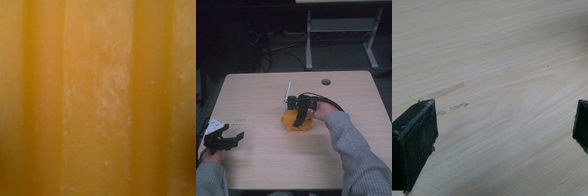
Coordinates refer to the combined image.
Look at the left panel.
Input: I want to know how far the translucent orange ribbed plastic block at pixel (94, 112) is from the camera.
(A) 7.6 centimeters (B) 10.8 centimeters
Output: (A) 7.6 centimeters
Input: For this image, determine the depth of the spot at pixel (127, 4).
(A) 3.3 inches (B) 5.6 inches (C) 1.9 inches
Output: (A) 3.3 inches
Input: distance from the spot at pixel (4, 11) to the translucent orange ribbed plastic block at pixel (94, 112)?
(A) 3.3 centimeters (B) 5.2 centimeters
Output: (A) 3.3 centimeters
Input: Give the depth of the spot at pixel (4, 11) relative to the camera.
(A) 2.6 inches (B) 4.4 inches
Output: (A) 2.6 inches
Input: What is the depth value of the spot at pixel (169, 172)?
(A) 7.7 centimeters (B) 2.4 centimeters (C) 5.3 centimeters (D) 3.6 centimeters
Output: (A) 7.7 centimeters
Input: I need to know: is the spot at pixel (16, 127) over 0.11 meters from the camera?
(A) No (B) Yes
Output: (A) No
